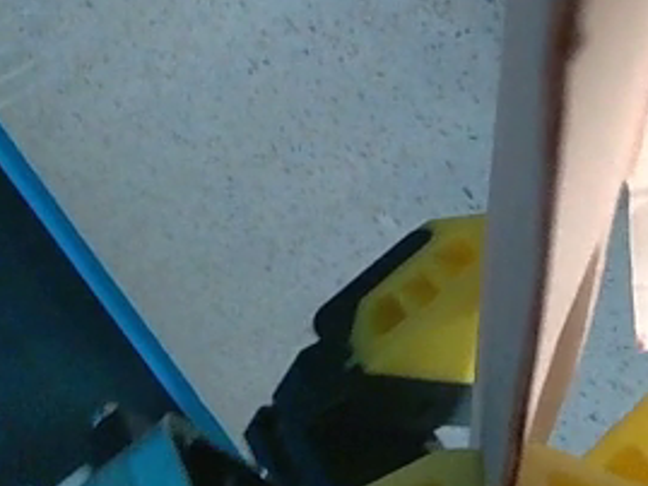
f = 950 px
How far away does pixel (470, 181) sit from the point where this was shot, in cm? 33.9 centimeters
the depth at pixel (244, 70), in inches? 16.1 inches
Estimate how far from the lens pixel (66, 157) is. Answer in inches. 24.3 inches
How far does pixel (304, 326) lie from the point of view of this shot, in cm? 50.9 centimeters
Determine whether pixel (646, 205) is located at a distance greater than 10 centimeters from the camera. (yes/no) yes
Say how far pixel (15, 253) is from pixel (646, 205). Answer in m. 0.609 meters
